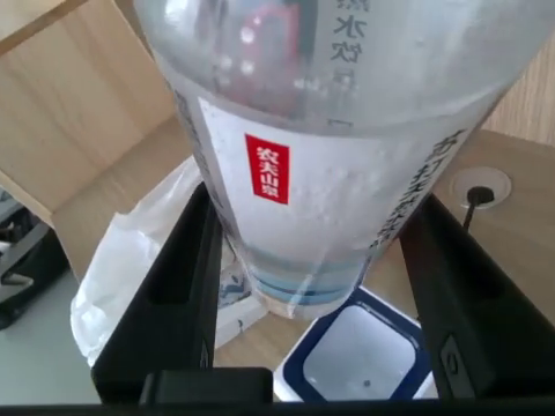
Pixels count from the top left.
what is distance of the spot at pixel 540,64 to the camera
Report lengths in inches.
13.4 in from the camera.
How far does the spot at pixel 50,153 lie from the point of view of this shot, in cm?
About 66.6 cm.
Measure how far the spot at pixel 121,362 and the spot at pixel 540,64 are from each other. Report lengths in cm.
41.2 cm
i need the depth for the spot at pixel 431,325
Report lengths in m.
Approximately 0.096 m.
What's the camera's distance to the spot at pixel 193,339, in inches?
Looks like 3.0 in.
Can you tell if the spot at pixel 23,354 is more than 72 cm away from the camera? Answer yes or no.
Yes.
